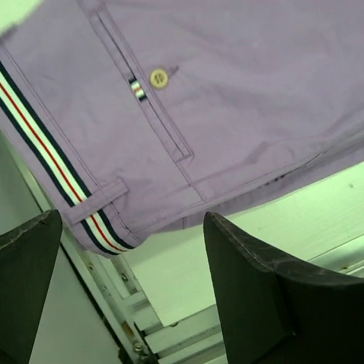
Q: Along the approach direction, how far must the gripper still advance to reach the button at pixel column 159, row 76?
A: ~4.8 inches.
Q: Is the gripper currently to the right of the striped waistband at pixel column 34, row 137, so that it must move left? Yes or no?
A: Yes.
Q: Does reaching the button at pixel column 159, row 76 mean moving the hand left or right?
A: Right.
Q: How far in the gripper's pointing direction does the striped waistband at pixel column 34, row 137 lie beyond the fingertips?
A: ~3.3 inches.
